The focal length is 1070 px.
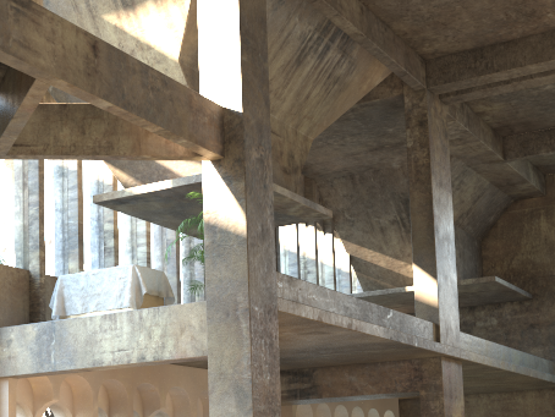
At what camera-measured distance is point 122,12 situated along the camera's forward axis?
16.0m

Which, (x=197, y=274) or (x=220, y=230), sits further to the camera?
(x=197, y=274)

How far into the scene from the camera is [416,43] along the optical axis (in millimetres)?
19768

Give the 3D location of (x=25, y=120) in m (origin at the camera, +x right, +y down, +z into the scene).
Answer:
(-2.74, -0.94, 11.75)

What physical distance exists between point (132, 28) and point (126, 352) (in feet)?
16.1

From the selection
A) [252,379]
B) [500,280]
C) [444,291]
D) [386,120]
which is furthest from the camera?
[500,280]

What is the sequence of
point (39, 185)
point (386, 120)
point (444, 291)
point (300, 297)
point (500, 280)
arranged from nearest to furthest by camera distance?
1. point (300, 297)
2. point (39, 185)
3. point (444, 291)
4. point (386, 120)
5. point (500, 280)

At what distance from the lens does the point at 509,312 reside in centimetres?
2811

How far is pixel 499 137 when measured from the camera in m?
25.0

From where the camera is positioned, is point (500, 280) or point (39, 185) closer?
point (39, 185)

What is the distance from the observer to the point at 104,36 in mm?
16232

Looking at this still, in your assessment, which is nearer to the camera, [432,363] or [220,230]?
[220,230]

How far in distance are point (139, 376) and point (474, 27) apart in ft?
27.2

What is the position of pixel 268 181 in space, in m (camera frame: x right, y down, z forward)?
(-0.12, -0.32, 13.73)

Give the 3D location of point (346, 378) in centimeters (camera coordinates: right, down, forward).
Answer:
(130, 317, 1993)

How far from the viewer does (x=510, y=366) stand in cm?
2240

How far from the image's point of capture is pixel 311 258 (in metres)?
25.4

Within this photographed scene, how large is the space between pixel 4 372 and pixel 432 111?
965cm

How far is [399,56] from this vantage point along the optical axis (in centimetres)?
1931

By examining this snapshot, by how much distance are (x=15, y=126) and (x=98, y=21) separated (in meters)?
4.63

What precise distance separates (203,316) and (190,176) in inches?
126

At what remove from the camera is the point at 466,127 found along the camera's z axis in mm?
22773

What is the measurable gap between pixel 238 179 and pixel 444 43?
7845 mm
